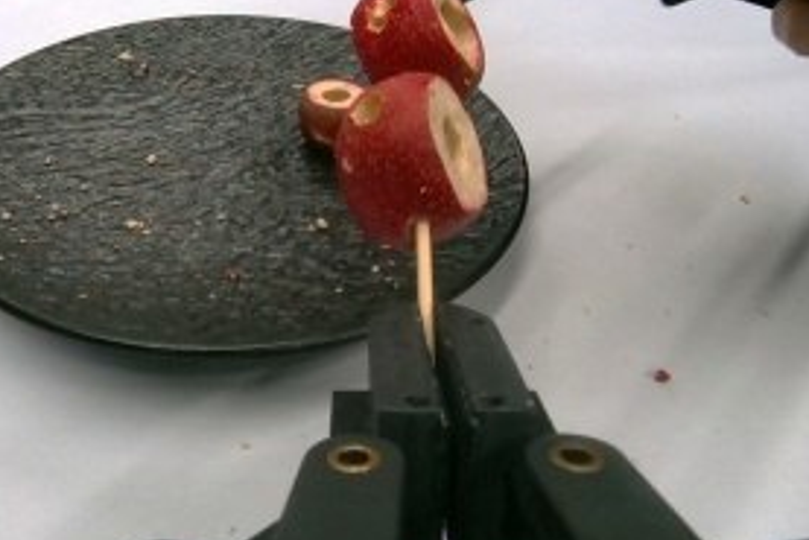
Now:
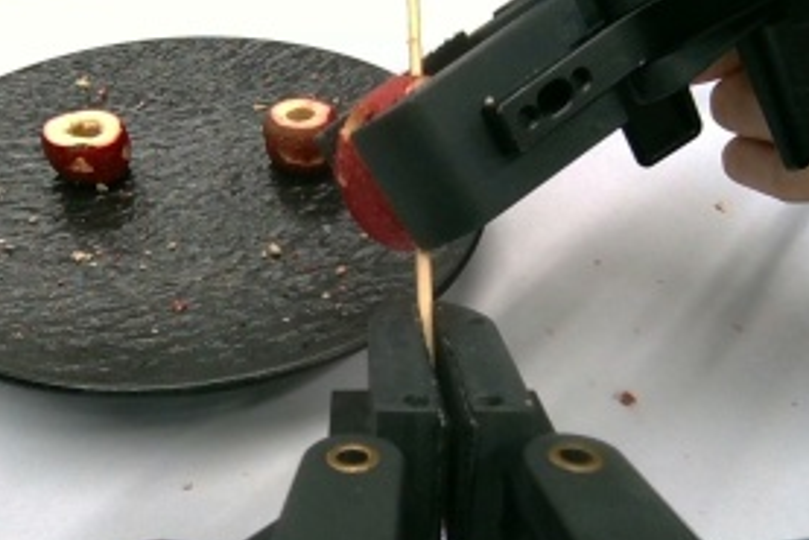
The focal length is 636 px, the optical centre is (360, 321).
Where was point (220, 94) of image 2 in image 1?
[259, 73]
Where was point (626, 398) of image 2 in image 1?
[660, 375]
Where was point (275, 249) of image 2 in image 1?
[323, 224]
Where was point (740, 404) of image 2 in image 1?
[768, 384]
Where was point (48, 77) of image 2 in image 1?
[92, 50]
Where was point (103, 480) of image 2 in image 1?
[165, 437]
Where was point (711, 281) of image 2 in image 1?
[738, 269]
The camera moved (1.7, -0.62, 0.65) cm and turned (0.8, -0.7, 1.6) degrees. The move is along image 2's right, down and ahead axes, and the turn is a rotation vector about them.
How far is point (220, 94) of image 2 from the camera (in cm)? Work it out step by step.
In image 1: (259, 73)
Lens distortion: small
Corrected for the turn = (259, 73) rotated by (-0.8, 0.7, -1.6) degrees = (261, 86)
Disparity in x = 261 − 220 = 41 px
Pixels from centre = 261 − 360 = -99 px
Depth = (focal length × move right − pixels from centre × move ahead) ÷ disparity = (636 × 1.7 − (-99) × 0.65) ÷ 41 = (1081.2 − (-64.35)) ÷ 41 = 1145.55 ÷ 41 = 27.9 cm
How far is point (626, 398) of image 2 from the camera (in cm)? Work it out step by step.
In image 1: (660, 375)
Lens distortion: small
Corrected for the turn = (660, 375) rotated by (-0.8, 0.7, -1.6) degrees = (671, 376)
Disparity in x = 671 − 626 = 45 px
Pixels from centre = 671 − 360 = 311 px
Depth = (focal length × move right − pixels from centre × move ahead) ÷ disparity = (636 × 1.7 − 311 × 0.65) ÷ 45 = (1081.2 − 202.15) ÷ 45 = 879.05 ÷ 45 = 19.5 cm
